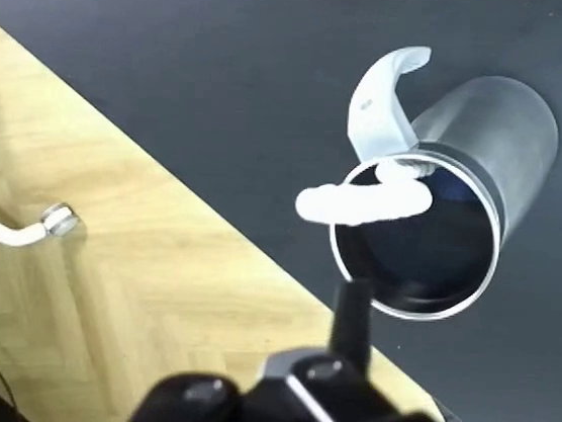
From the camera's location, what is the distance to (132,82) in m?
0.668

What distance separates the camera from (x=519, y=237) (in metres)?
0.563

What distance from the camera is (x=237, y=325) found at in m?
1.650

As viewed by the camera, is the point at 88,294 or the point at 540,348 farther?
the point at 88,294

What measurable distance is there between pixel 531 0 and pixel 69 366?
1.636m

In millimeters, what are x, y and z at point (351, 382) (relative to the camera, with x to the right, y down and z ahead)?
(11, 27, 118)

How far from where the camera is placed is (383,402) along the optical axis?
0.110 meters

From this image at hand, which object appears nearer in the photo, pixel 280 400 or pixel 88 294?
pixel 280 400

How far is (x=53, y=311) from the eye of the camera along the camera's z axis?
185.8cm

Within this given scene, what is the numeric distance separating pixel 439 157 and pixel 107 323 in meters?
1.545

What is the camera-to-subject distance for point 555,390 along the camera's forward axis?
58.9cm

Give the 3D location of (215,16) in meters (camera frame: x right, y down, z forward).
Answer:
(-0.050, -0.155, 0.616)

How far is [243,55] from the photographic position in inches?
24.27

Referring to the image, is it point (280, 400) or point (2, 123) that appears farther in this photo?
point (2, 123)

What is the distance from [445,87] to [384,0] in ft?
0.257

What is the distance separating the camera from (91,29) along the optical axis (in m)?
0.669

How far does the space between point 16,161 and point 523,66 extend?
4.743ft

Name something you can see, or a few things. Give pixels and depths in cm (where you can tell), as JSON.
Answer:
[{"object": "flask", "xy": [501, 134], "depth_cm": 42.7}, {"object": "stick", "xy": [365, 202]}]
